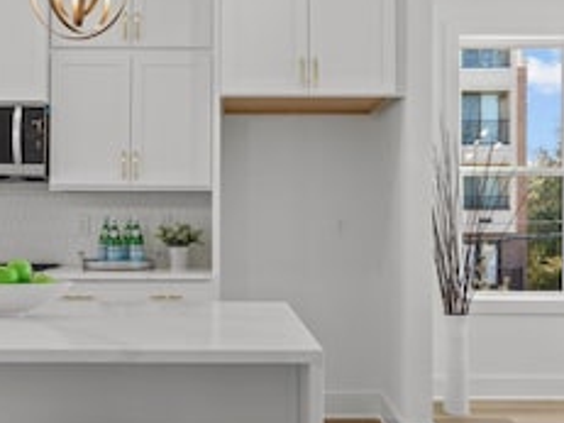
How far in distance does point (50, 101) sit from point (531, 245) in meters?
3.16

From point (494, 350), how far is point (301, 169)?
1.75 m

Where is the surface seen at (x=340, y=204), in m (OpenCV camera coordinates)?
(0.33, -0.04, 5.17)

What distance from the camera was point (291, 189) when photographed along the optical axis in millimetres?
5147

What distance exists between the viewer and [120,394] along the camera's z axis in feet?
7.05

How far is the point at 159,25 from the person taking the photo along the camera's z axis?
184 inches

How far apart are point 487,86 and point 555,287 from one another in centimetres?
135

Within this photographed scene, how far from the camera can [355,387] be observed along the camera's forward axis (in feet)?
17.0

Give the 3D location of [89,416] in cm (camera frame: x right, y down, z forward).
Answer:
(-47, 50, 214)

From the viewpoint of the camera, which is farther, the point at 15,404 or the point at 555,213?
the point at 555,213

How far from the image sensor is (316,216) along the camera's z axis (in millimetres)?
5160

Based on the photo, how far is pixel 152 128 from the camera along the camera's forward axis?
4674 millimetres

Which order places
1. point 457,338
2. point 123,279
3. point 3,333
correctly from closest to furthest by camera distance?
1. point 3,333
2. point 123,279
3. point 457,338

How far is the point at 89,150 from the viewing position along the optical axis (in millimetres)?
4648

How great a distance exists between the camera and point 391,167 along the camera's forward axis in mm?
4767

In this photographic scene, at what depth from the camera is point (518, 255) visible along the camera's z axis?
5828mm

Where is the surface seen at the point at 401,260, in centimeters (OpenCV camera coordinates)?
(60, 25, 458)

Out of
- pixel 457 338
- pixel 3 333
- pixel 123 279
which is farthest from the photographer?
pixel 457 338

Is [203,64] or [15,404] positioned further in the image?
[203,64]

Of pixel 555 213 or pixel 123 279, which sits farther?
pixel 555 213

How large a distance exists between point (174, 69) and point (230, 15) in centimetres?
44

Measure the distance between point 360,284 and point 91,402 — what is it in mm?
3157

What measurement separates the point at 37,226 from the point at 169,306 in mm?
2307
